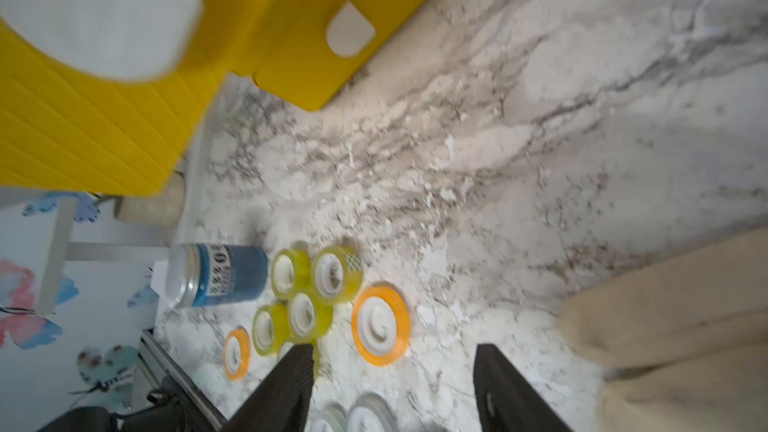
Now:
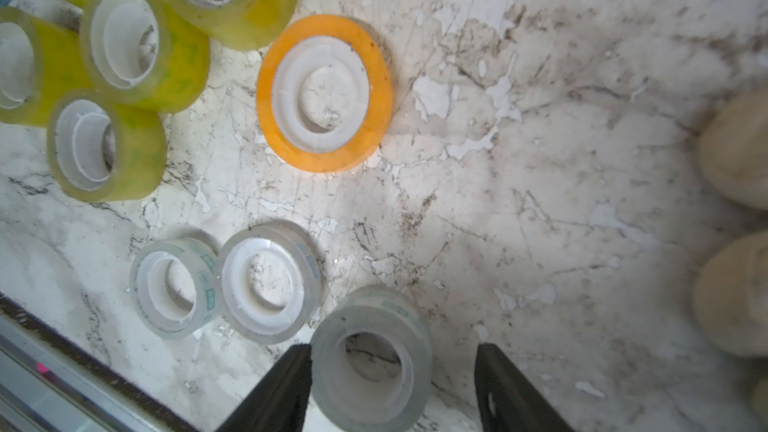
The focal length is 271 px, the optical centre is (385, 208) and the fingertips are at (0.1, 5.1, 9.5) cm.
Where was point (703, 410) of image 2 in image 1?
out of view
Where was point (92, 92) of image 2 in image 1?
[292, 338]
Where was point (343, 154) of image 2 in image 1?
[393, 352]
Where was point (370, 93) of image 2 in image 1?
[396, 320]
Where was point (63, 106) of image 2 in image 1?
[282, 345]
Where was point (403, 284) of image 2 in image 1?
out of view
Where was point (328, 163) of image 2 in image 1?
[387, 358]
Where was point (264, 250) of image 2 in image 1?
[366, 414]
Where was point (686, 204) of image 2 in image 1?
[577, 363]
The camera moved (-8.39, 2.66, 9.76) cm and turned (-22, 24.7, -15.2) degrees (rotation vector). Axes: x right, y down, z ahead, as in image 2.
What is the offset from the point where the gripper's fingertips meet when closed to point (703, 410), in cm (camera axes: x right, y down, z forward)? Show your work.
Match in image 1: out of view, so can't triangulate
Depth by eye: about 9.1 cm
Right of the camera: about 10.7 cm
Down from the camera: about 6.4 cm
From the fingertips = (right, down, depth) - fingertips = (10.7, 6.4, 9.1) - (0.1, 5.1, 9.5) = (10.6, 1.3, -0.4) cm
Is that point where the fingertips would close? no
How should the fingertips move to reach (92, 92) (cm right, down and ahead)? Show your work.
Match in image 1: (292, 338)
Lens distortion: small, but non-square pixels can throw off triangulation
Depth by eye: about 11.4 cm
Right of the camera: about -12.3 cm
Down from the camera: about -4.6 cm
From the fingertips = (right, down, depth) - fingertips = (-12.3, -4.6, 11.4) - (0.1, 5.1, 9.5) = (-12.4, -9.7, 1.9) cm
Is that point where the fingertips would close? no
